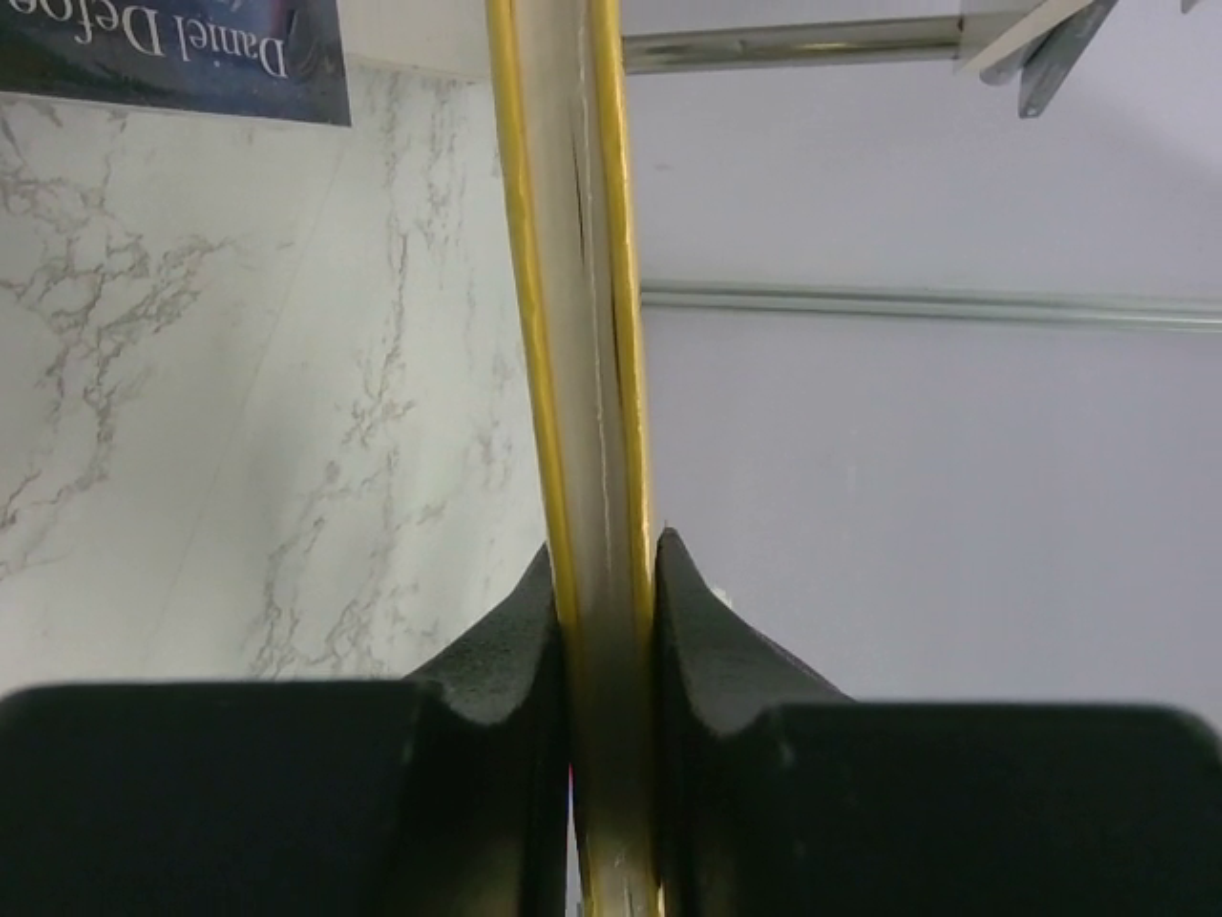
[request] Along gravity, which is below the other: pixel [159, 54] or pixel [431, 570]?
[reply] Pixel [431, 570]
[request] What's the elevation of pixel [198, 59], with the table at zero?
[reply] Around 4.2 inches
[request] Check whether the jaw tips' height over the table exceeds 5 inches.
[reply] Yes
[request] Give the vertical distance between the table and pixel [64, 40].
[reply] Around 4.2 inches
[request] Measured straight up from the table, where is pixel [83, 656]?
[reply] Around 0.0 inches
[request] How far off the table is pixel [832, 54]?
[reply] Around 10.2 inches
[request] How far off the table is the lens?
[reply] Around 11.0 inches
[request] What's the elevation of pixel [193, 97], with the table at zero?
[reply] Around 4.1 inches
